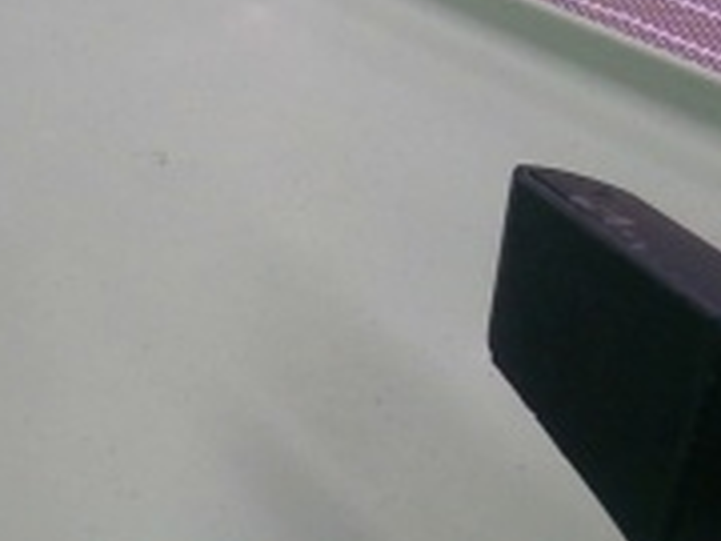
From where this photo was taken, how far away is point (698, 14)? Roughly is fine. Don't use digits. Answer: Two hundred forty-five millimetres
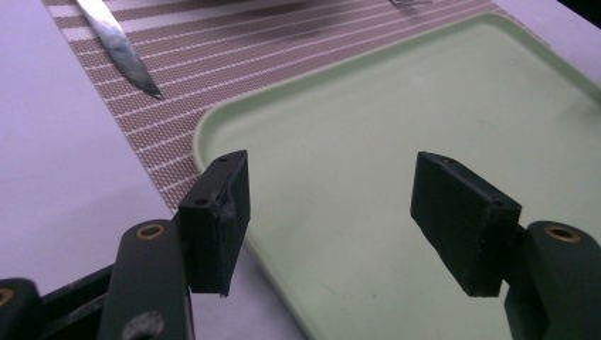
From where this photo was taken, how far away is the placemat at pixel (248, 57)? Roughly is fine. Don't use digits. Answer: Two hundred sixteen millimetres
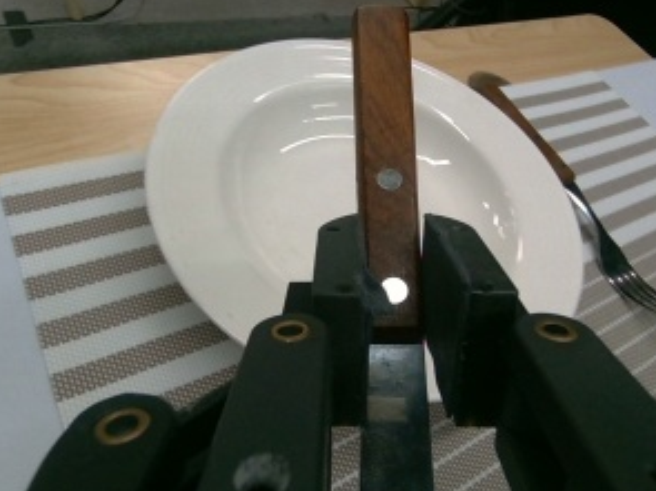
From where this photo was taken, how far away is point (537, 256)? Roughly is fine. Don't use digits. Answer: Two hundred thirty-seven millimetres
